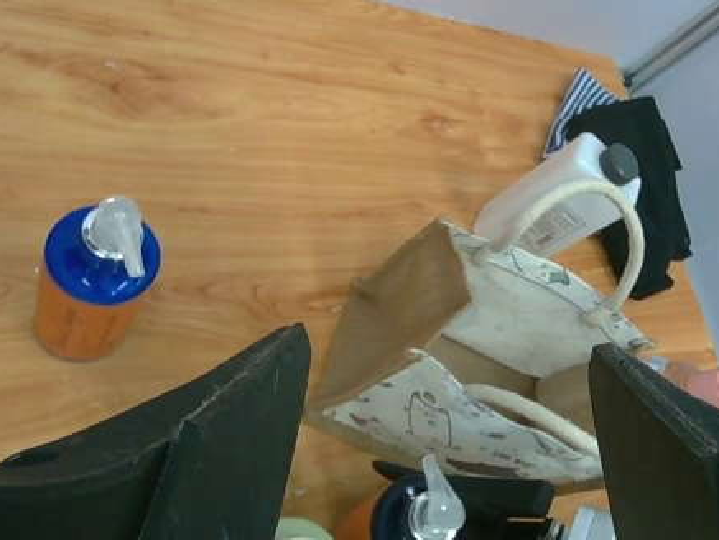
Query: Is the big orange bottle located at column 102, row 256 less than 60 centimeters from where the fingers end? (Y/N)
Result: Y.
